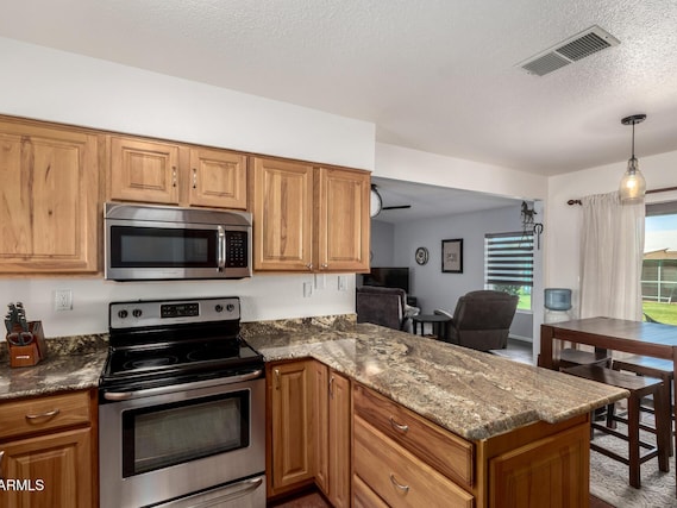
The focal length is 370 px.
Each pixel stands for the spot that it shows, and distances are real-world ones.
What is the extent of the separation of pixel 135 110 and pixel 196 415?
1.72 m

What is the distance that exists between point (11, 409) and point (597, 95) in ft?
11.5

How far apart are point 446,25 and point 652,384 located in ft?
8.41

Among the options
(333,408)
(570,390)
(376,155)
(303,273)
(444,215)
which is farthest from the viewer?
(444,215)

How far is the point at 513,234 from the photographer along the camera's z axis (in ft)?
21.0

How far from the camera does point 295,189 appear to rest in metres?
2.52

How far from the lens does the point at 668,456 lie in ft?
8.28

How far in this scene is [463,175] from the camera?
389cm

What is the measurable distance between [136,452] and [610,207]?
4.54 m

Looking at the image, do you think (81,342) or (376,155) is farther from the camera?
(376,155)

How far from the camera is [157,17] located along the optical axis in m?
1.67

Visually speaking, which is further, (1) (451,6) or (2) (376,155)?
(2) (376,155)

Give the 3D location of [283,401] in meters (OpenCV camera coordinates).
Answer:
(-0.31, 0.85, 2.13)

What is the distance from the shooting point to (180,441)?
1.88 m

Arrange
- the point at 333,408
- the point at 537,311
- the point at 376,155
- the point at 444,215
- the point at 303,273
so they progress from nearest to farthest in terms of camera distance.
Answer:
the point at 333,408 → the point at 303,273 → the point at 376,155 → the point at 537,311 → the point at 444,215

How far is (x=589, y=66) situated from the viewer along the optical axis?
2.01 meters

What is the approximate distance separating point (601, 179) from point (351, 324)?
325 centimetres

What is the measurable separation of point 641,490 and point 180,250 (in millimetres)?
3207

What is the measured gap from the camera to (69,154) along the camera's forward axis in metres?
1.92

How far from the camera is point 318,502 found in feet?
7.17

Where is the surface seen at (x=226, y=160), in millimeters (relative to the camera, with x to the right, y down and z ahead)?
(-693, -582, 2312)

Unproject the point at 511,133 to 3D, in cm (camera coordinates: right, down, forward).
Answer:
(142, -99, 307)
